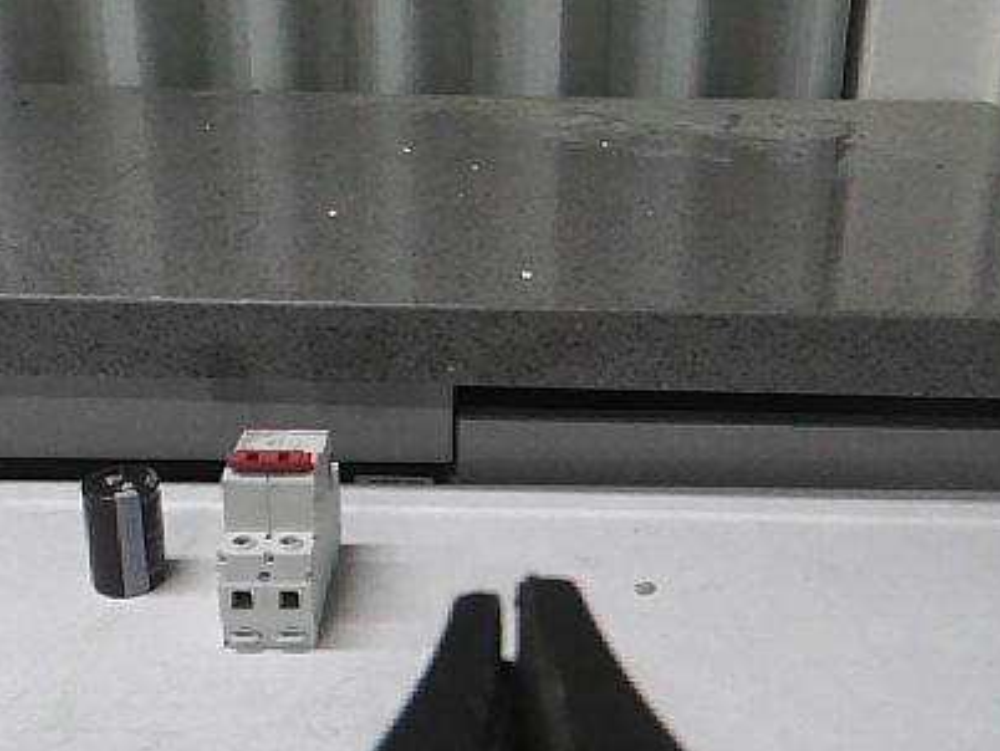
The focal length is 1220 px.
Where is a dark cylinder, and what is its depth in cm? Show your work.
Pixel: (120, 493)
Endpoints: (118, 466), (129, 594)
Size in the image = √((129 - 118)² + (594 - 466)²) = 128 px
Real size ≈ 5.1 cm
Distance = focal length × real size / size in the image = 1220 × 5.1 / 128 = 48.6 cm
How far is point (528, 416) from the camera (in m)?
0.572
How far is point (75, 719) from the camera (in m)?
0.420
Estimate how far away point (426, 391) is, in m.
0.569
